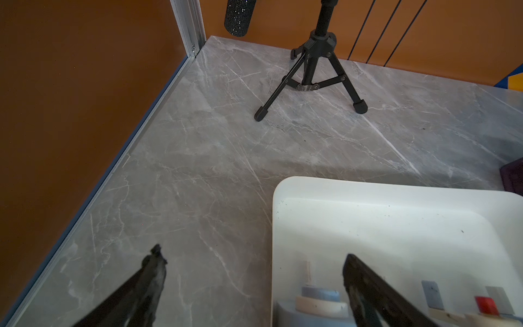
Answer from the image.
how far sideways is the white plastic tray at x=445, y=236 from the tool tip
A. left 21.3 cm
B. right 21.3 cm
B
How far forward until the jaws are level with the white plastic tray?
A. 17.4 cm
B. 8.5 cm
B
